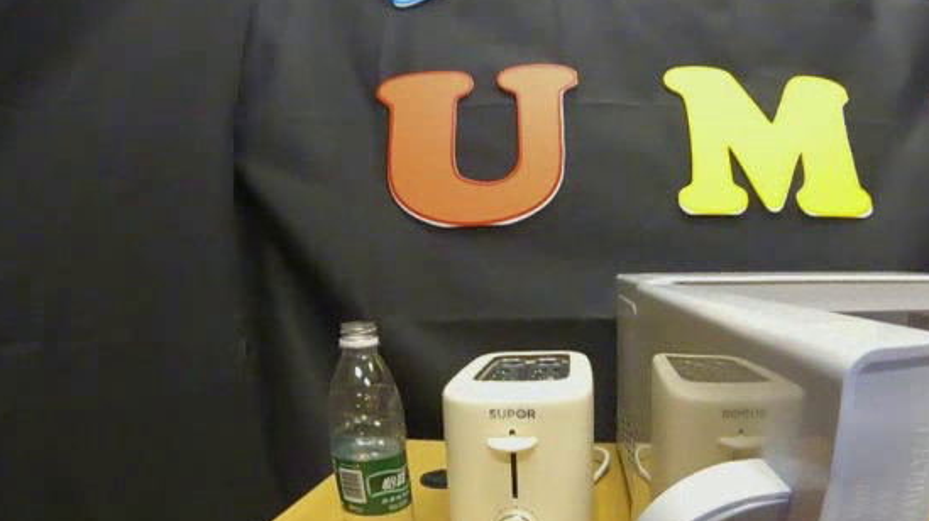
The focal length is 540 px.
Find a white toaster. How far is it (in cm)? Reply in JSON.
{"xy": [520, 393], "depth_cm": 37.5}
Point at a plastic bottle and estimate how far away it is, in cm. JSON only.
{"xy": [362, 389], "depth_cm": 36.5}
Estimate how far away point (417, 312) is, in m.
0.743
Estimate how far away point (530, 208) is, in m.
0.728
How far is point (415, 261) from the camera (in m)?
0.736
